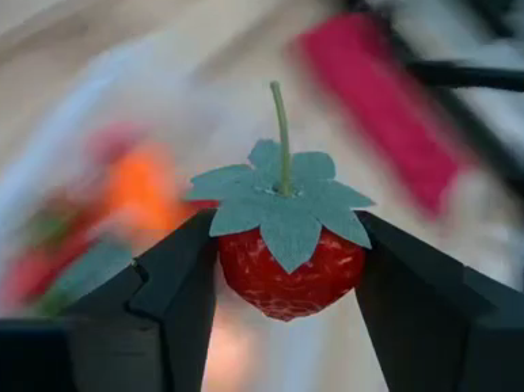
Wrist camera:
How far is the fingertip position from the strawberry located at (289, 261)? Reply in plain English.
Answer: Something like 2.6 cm.
